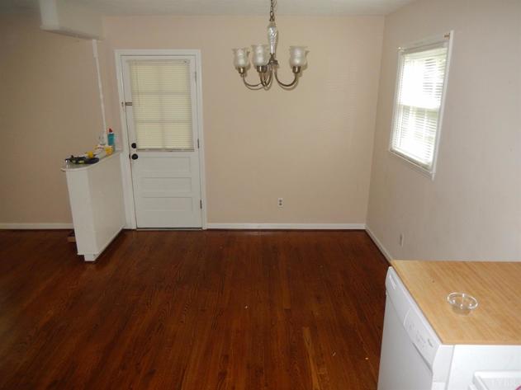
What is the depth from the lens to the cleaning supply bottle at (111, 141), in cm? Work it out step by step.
Opposite edges: (111, 128), (112, 151)
Actual span parallel to the image plane ≈ 26.3 cm
Apparent span = √((112 − 111)² + (151 − 128)²) = 23 px
Focal length ≈ 380 px
Depth = focal length × actual span ÷ apparent span = 380 × 26.3 ÷ 23 = 434.5 cm
